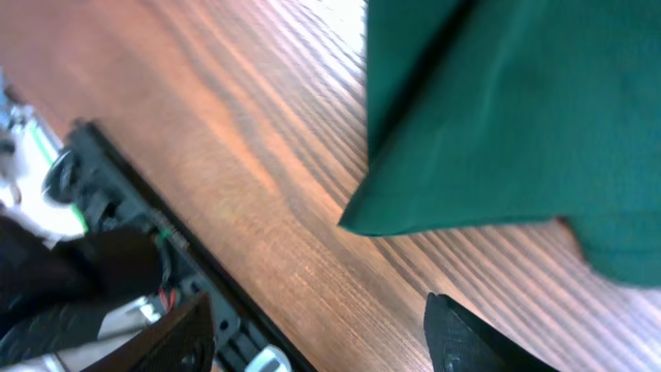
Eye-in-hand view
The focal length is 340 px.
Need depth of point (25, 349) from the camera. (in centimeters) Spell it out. sixteen centimetres
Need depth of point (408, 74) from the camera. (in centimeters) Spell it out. twenty-one centimetres
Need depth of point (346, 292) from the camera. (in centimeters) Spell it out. twenty-five centimetres
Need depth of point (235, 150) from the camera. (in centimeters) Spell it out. twenty-seven centimetres
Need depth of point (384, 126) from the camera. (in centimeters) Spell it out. twenty-two centimetres
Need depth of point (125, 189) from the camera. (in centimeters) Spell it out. twenty-nine centimetres
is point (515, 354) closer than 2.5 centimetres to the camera no
